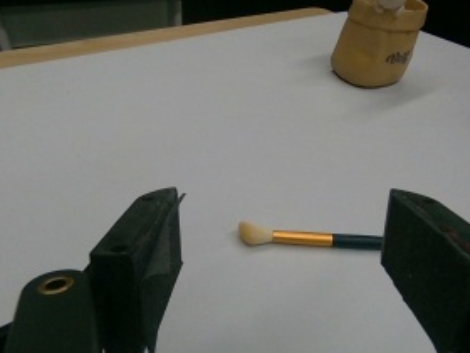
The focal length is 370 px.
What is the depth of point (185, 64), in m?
0.40
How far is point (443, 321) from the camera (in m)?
0.08
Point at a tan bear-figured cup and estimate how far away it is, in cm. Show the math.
Pixel: (371, 56)
Edge pixels: (345, 25), (412, 52)
Size in the image = sqrt((412 - 345)^2 + (52 - 25)^2) = 72 px
Real size ≈ 7.6 cm
Distance from the camera = focal length * real size / size in the image = 370 * 7.6 / 72 = 39.1 cm
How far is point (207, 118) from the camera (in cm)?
31.7
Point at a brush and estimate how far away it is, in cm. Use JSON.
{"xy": [257, 236], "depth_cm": 21.2}
